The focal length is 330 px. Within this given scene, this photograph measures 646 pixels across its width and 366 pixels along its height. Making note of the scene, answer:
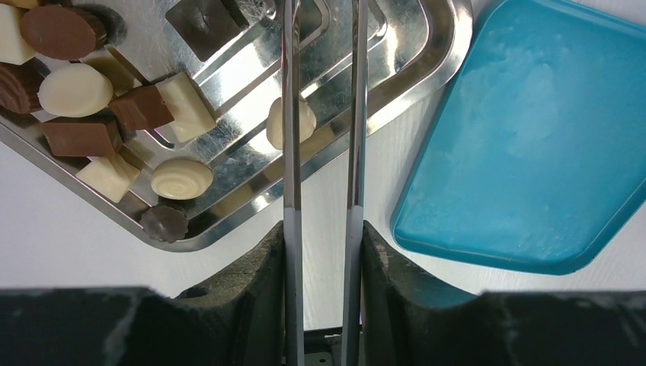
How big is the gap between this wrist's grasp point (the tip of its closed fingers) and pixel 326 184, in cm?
8.7

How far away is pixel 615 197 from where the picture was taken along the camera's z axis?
0.257 m

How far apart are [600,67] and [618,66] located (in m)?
0.011

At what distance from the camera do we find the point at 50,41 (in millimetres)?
162

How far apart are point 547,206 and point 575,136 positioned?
0.058m

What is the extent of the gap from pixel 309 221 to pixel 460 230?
0.120 m

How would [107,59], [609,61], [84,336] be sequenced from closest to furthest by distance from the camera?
[84,336], [107,59], [609,61]

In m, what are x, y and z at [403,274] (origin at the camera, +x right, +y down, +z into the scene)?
(0.019, 0.023, 0.084)

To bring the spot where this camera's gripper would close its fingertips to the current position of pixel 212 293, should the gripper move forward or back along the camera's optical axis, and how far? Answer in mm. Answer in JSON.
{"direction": "back", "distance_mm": 80}

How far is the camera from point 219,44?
0.167m

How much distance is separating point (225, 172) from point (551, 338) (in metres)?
0.215

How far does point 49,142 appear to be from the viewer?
188 mm

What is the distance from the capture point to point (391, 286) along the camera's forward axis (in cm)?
7.4

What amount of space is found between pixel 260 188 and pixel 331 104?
0.242 feet

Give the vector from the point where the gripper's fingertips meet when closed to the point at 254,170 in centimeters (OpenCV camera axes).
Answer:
(-4.9, -2.8, 7.6)

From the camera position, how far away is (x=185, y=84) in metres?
0.184

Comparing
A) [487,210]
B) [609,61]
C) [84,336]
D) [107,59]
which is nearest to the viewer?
[84,336]

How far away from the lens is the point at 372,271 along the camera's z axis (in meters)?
0.089

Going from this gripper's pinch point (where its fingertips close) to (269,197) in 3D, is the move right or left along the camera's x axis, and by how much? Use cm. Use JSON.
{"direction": "left", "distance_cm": 3.8}

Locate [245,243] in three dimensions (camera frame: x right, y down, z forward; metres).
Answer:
(-0.064, 0.046, 0.257)

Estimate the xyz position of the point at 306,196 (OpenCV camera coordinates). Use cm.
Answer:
(-1.6, 0.9, 23.8)

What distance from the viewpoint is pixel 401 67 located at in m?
0.196

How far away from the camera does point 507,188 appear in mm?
244

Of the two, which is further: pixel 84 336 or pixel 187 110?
pixel 187 110

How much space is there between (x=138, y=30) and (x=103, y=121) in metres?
0.055

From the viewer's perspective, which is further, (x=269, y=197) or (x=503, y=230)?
(x=503, y=230)

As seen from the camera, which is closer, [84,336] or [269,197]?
[84,336]
